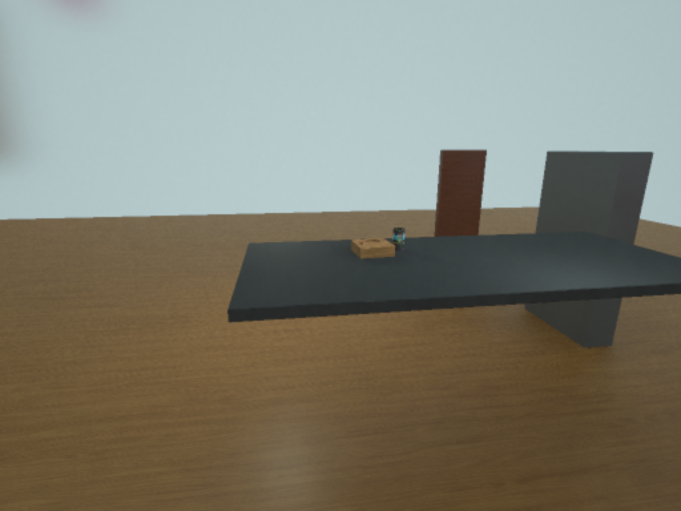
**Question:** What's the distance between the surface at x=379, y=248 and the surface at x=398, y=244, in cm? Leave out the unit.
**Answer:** 10.0

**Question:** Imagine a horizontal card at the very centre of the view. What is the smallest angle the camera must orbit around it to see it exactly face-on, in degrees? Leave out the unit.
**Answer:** 74

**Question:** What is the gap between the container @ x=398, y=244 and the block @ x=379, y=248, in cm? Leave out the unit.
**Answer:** 2.2

